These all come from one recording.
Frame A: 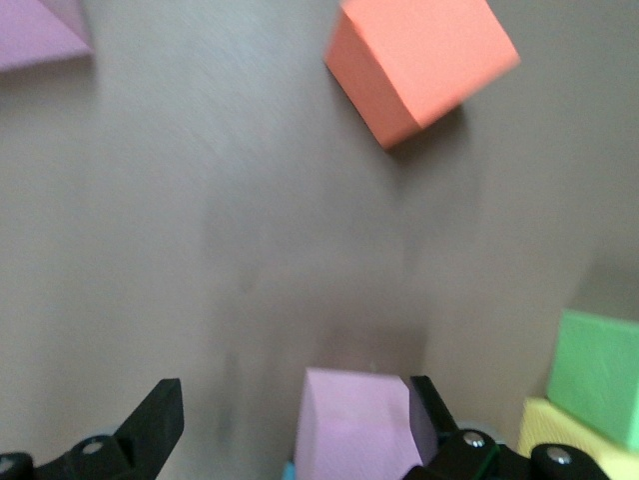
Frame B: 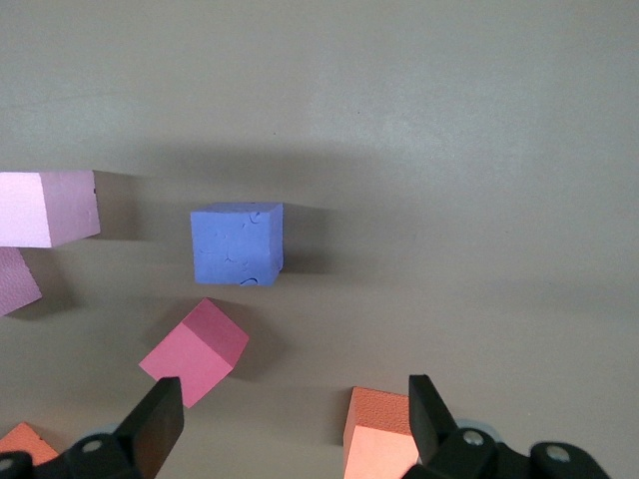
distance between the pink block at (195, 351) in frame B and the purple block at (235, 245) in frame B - 0.10 m
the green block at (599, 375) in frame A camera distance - 0.22 m
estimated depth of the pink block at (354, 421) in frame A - 0.18 m
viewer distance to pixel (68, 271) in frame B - 0.38 m
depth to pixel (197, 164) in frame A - 0.22 m
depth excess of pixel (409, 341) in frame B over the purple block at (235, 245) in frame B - 0.07 m
